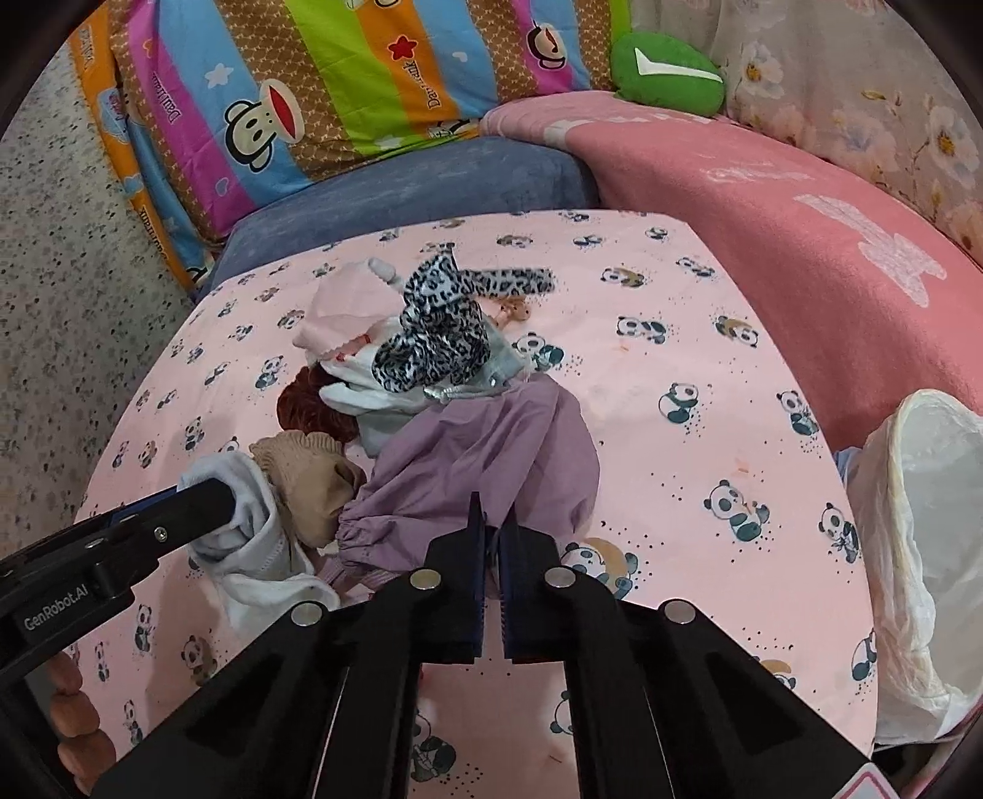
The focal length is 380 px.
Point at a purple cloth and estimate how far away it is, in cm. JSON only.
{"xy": [520, 445], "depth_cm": 13.1}
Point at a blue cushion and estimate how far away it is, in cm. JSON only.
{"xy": [476, 176], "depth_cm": 56.2}
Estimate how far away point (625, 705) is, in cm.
4.4
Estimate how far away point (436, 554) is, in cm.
9.1
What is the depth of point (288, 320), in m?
0.315
